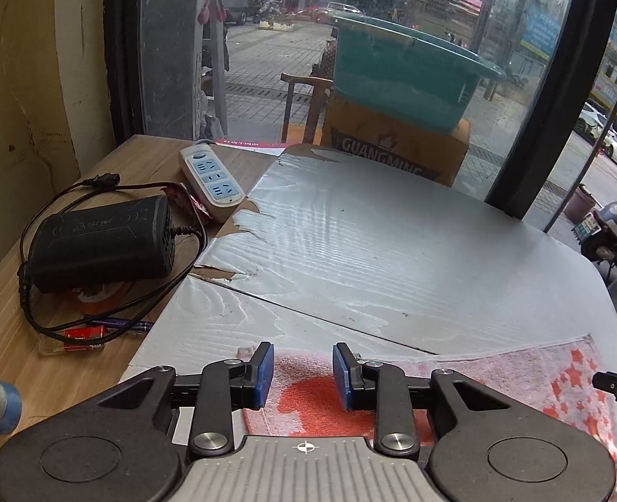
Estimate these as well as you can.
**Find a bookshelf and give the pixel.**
not in frame

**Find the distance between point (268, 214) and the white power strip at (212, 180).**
11.0 centimeters

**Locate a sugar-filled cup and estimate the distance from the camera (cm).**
not in frame

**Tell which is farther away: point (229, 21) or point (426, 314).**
point (229, 21)

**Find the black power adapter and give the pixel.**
(99, 243)

